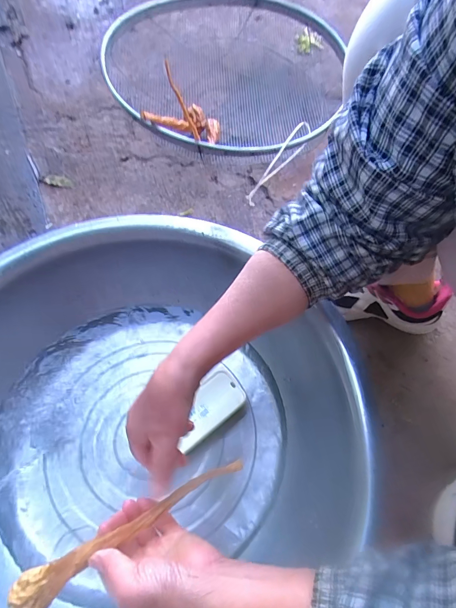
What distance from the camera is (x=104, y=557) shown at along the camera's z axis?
10.58 inches

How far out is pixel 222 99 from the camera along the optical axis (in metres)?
0.857

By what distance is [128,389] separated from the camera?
20.93 inches

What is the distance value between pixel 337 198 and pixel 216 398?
341mm

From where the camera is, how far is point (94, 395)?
0.522m

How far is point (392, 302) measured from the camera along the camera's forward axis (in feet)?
1.626

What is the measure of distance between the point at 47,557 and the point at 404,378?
0.570 m

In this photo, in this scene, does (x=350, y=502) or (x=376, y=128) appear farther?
(x=350, y=502)

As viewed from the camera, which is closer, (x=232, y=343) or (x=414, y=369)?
(x=232, y=343)

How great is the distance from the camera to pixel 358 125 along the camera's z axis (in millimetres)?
227

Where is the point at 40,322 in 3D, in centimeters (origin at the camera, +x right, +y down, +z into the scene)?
(-27.7, 3.3, 52.4)

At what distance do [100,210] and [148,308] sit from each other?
10.88 inches

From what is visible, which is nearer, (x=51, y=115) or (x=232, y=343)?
(x=232, y=343)

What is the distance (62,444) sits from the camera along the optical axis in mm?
480

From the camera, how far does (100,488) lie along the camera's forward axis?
46.4 cm

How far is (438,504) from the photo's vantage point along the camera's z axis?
17.58 inches

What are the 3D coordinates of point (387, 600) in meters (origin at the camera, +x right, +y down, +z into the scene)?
(0.099, 0.184, 0.190)

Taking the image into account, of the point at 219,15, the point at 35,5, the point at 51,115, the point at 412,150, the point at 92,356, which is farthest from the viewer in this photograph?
the point at 35,5

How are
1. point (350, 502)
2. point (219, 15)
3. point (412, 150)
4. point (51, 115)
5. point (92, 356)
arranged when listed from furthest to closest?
1. point (219, 15)
2. point (51, 115)
3. point (92, 356)
4. point (350, 502)
5. point (412, 150)

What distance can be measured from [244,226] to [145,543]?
0.536 meters

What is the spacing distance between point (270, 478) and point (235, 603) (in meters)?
0.249

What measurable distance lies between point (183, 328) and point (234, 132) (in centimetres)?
49.0

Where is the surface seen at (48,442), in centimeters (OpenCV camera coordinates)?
(-25.1, 19.8, 47.8)
